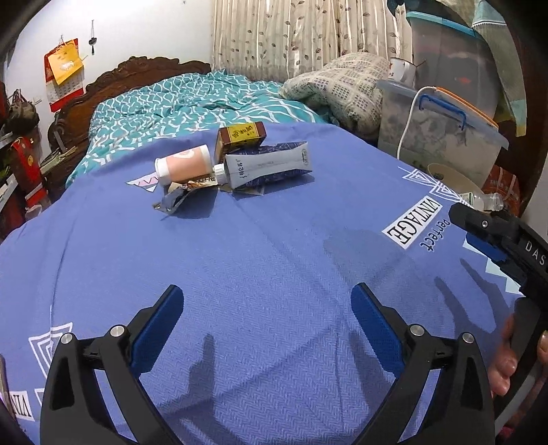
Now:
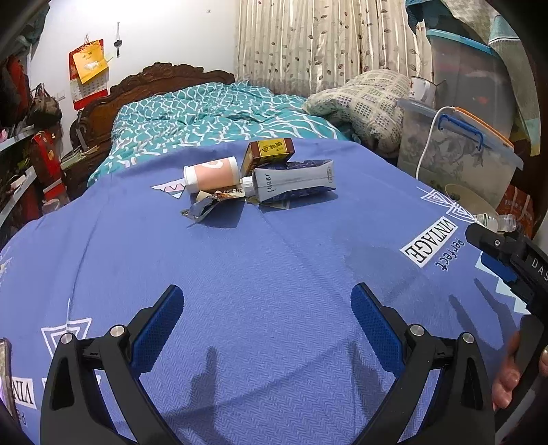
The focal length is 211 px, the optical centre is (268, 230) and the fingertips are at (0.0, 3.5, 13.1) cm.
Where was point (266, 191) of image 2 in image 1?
[239, 177]
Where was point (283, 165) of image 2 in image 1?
[255, 149]
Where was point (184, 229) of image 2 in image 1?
[158, 222]
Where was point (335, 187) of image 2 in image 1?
[311, 169]
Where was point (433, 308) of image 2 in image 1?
[421, 293]
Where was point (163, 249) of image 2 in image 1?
[137, 245]
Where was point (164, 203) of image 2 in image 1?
[139, 197]
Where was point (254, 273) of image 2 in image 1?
[228, 264]
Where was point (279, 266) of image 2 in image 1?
[253, 254]
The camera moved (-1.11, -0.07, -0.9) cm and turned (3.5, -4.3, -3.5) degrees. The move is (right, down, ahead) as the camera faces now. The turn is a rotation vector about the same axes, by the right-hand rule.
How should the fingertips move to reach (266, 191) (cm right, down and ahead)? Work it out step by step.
Match in image 1: (239, 177)
Lens distortion: small
With the camera's turn undone = (239, 177) rotated by (-3.5, 4.3, 3.5) degrees = (258, 190)
Shift in x = 258 - 266 = -8 px, too small to triangulate
Estimated depth ≈ 26.4 cm
Right of the camera = (x - centre x) × depth / focal length = (266 - 268) × 26.4 / 211 = -0.3 cm
Down from the camera = (y - centre y) × depth / focal length = (191 - 230) × 26.4 / 211 = -4.9 cm
From the fingertips = (right, down, depth) - fingertips = (-0.3, -4.9, 26.4) - (0.0, 3.5, 13.1) = (-0.3, -8.4, 13.3) cm
Would the fingertips close on that exact spot? no
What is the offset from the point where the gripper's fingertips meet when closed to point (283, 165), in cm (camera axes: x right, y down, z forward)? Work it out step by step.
Match in image 1: (255, 149)
Lens distortion: small
With the camera's turn undone = (255, 149) rotated by (-3.5, 4.3, 3.5) degrees = (275, 163)
Shift in x = 275 - 283 = -8 px, too small to triangulate
Estimated depth ≈ 27.0 cm
Right of the camera ≈ 2.0 cm
Down from the camera ≈ -8.7 cm
From the fingertips = (right, down, depth) - fingertips = (2.0, -8.7, 27.0) - (0.0, 3.5, 13.1) = (2.0, -12.2, 13.9) cm
Would the fingertips close on that exact spot? no
